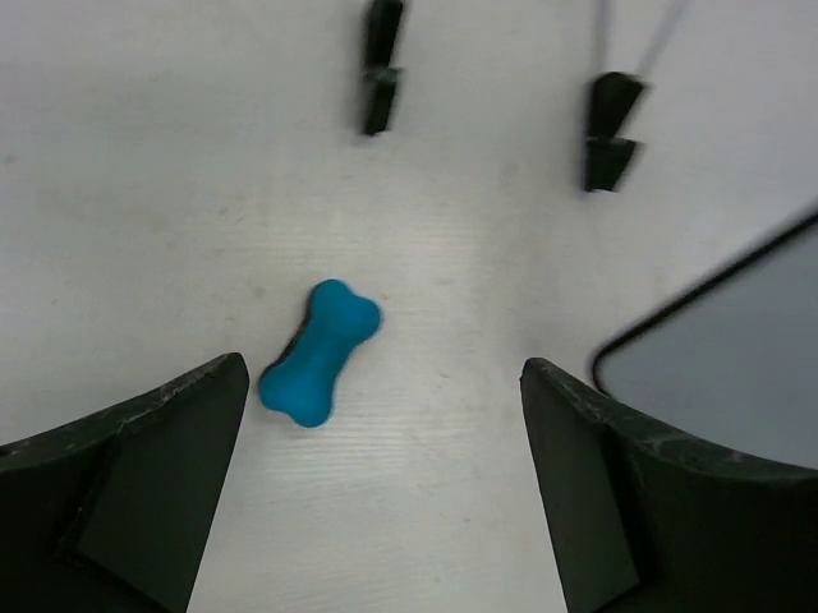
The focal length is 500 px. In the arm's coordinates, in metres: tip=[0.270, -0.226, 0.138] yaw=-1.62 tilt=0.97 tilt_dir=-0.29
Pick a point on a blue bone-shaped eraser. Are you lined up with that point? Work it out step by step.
Blue bone-shaped eraser: at (297, 386)
Going straight down, the gripper lands at: (320, 354)
Gap right in the picture: about -0.012 m
Gap up in the picture: about -0.016 m
Picture right, in the arm's axes = (cos(yaw), sin(yaw)) = (cos(-1.62), sin(-1.62)) = (-0.049, -0.999)
Picture up, in the arm's axes = (-sin(yaw), cos(yaw)) = (0.999, -0.049)
Move = gap right * picture right + gap up * picture up = -0.012 * (-0.049, -0.999) + (-0.016) * (0.999, -0.049) = (-0.015, 0.013) m
Goal = tip + move = (0.270, -0.226) + (-0.015, 0.013) = (0.255, -0.213) m
Length of the move = sqrt((-0.015)^2 + 0.013^2) = 0.01985 m
Lined up (within 0.02 m)? 0.01985 < 0.02, so yes
